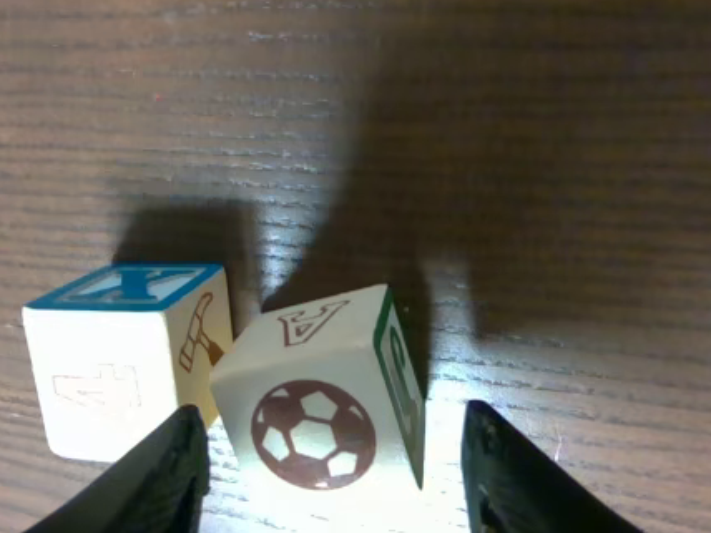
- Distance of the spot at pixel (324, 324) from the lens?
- 10 cm
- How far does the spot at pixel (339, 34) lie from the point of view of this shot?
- 10 cm
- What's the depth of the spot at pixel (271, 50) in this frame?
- 10 cm
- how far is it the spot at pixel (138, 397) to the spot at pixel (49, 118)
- 7 cm
